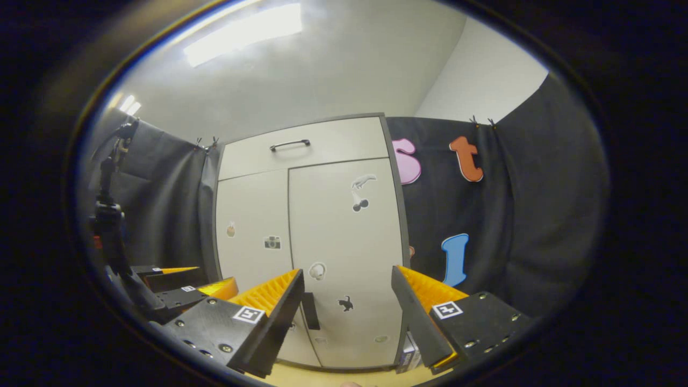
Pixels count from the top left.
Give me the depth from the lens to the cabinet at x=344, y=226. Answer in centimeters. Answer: Around 36.1 centimeters.
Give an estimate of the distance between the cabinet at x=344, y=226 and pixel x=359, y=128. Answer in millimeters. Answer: About 291 millimeters apart.
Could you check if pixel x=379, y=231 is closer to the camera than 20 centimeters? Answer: No
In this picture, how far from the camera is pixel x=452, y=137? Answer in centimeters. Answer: Depth: 68.9 centimeters.
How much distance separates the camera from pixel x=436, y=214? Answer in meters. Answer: About 0.627 meters.
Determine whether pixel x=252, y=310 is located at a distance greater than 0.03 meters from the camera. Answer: Yes
